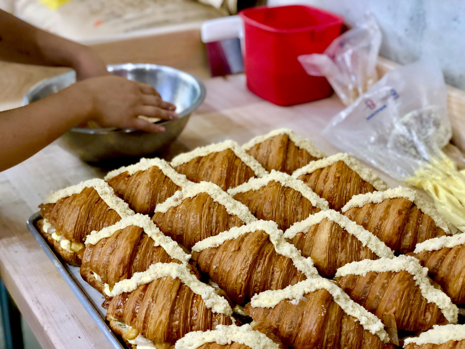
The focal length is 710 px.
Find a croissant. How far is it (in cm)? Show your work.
Pixel: (320, 320)
Edge pixels: (251, 299), (392, 345)
Size in pixels = sqrt((392 - 251)^2 + (345 - 299)^2) = 148 px
Actual size ≈ 14.8 cm
Depth = focal length * actual size / size in pixels = 710 * 14.8 / 148 = 71.0 cm
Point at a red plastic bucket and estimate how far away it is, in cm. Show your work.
Pixel: (285, 49)
Edge pixels: (277, 103), (294, 5)
Size in pixels = sqrt((294 - 277)^2 + (103 - 5)^2) = 99 px
Actual size ≈ 16.2 cm
Depth = focal length * actual size / size in pixels = 710 * 16.2 / 99 = 116.2 cm
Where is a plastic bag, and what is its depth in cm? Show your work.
Pixel: (349, 60)
Edge pixels: (330, 84), (378, 26)
Size in pixels = sqrt((378 - 330)^2 + (84 - 26)^2) = 75 px
Actual size ≈ 12.1 cm
Depth = focal length * actual size / size in pixels = 710 * 12.1 / 75 = 114.5 cm
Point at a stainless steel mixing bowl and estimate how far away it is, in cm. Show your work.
Pixel: (128, 137)
Edge pixels: (24, 104), (204, 96)
Size in pixels = sqrt((204 - 24)^2 + (104 - 96)^2) = 180 px
Actual size ≈ 25.2 cm
Depth = focal length * actual size / size in pixels = 710 * 25.2 / 180 = 99.4 cm
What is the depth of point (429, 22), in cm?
105.2
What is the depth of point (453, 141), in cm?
104.1
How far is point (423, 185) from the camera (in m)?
0.935
